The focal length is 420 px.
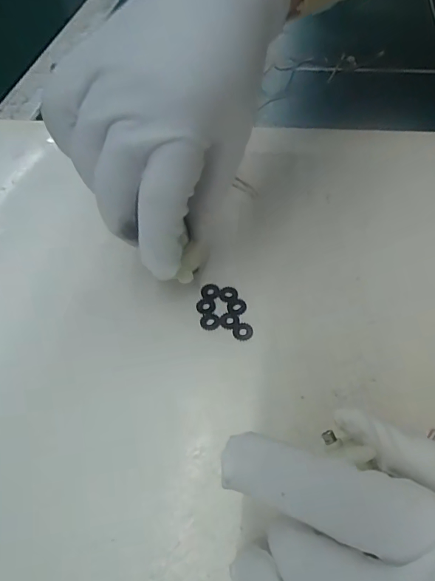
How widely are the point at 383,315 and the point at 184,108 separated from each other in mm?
143

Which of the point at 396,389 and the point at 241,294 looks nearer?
the point at 396,389

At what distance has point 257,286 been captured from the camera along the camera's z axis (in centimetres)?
24.8

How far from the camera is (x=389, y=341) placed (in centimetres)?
21.7

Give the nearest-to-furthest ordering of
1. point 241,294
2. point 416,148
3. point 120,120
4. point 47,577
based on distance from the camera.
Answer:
1. point 47,577
2. point 120,120
3. point 241,294
4. point 416,148

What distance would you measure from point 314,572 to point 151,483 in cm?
8.3

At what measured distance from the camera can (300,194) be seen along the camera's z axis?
11.81 inches

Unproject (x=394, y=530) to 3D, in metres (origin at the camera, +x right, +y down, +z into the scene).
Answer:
(0.051, 0.070, 0.117)

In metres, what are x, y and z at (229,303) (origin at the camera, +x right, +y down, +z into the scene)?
(0.007, 0.008, 0.241)

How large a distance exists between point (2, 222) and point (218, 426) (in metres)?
0.20

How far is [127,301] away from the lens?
246mm

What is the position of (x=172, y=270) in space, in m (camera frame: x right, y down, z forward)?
(-0.023, -0.010, 0.225)

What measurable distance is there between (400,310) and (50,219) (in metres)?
0.22

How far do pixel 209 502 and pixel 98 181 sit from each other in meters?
0.16

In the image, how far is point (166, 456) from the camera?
0.19 meters

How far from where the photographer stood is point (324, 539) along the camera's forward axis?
0.419ft

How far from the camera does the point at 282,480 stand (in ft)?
0.44

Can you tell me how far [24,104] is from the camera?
1.284ft

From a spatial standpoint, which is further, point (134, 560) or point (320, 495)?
point (134, 560)

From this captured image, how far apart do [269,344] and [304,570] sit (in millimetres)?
114

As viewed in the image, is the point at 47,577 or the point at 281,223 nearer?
the point at 47,577

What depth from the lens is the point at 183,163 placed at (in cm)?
19.3

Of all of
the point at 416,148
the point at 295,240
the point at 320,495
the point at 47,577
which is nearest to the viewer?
the point at 320,495
